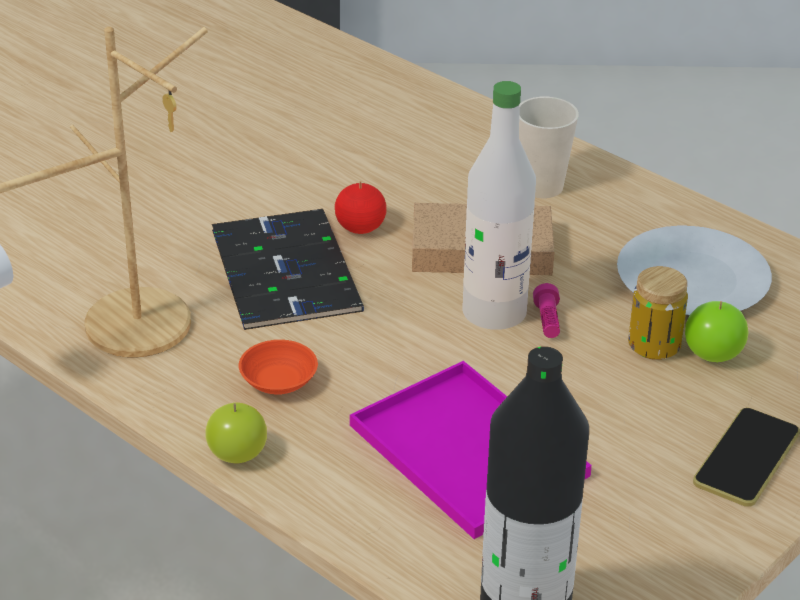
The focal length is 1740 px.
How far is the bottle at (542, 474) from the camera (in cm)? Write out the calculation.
Physical size ≈ 8.6 cm
Opposite edges: (487, 471), (584, 477)
Size in pixels = √((584 - 487)² + (477 - 471)²) = 97 px
Distance from the camera = focal length · physical size / size in pixels = 1740 · 8.6 / 97 = 154.3 cm
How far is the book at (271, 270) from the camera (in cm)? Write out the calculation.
Physical size ≈ 14.4 cm
Opposite edges: (227, 277), (344, 259)
Size in pixels = √((344 - 227)² + (277 - 259)²) = 118 px
Distance from the camera = focal length · physical size / size in pixels = 1740 · 14.4 / 118 = 212.3 cm
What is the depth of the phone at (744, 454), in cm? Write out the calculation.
Physical size ≈ 7.0 cm
Opposite edges: (720, 439), (774, 473)
Size in pixels = √((774 - 720)² + (473 - 439)²) = 64 px
Distance from the camera = focal length · physical size / size in pixels = 1740 · 7.0 / 64 = 190.3 cm
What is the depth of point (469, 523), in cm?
174.7
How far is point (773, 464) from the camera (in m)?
1.834
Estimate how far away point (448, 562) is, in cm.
172.6
